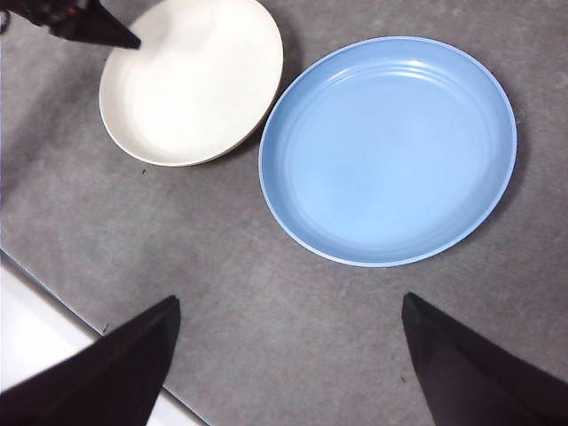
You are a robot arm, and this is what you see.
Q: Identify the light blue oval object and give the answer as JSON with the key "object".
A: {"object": "plate"}
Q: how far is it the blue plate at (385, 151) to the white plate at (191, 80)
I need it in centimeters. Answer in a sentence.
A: The 3D distance between the blue plate at (385, 151) and the white plate at (191, 80) comes to 22.4 centimetres.
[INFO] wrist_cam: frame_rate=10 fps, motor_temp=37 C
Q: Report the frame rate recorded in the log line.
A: 10 fps
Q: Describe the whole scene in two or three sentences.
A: A light blue oval plate and a smaller white oval plate lie on a mottled grey surface, and both look empty. Two dark gripper fingers reach in from the bottom edge, and another dark, pointed object extends over the white plate from the top left. A white area is visible past the edge of the surface at the lower left.
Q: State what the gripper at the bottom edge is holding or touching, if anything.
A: Nothing
